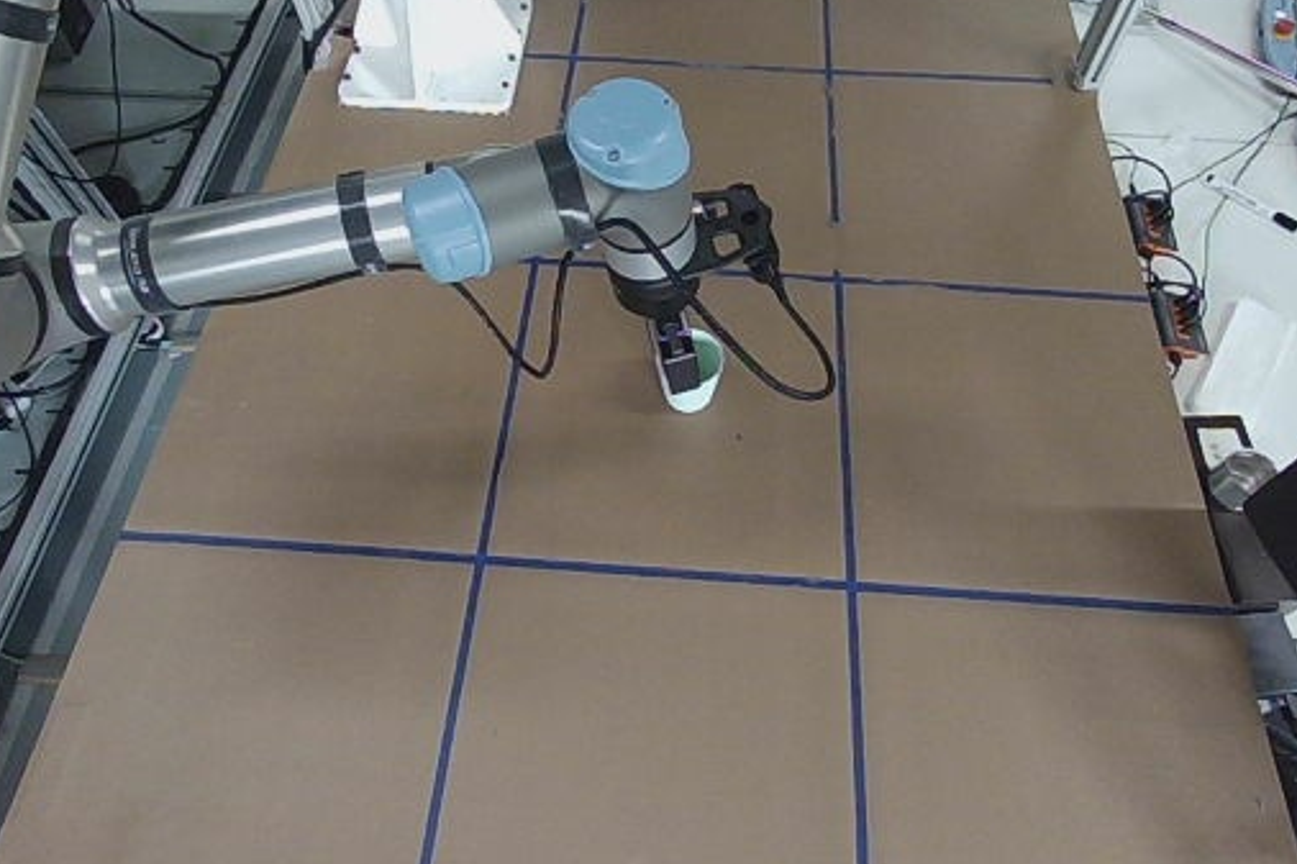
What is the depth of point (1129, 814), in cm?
88.4
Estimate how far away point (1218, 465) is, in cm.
110.4
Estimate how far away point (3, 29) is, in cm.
55.8
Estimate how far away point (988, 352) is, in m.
1.174
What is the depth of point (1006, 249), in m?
1.269
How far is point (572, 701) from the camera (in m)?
0.940
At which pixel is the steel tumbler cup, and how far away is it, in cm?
(1236, 478), 108.8 cm
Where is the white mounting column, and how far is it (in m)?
(424, 29), 1.360 m
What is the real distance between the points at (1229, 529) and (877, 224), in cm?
54.8
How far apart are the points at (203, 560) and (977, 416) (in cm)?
88.7
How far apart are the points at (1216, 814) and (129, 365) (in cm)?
204.3
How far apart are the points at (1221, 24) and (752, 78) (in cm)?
90.8
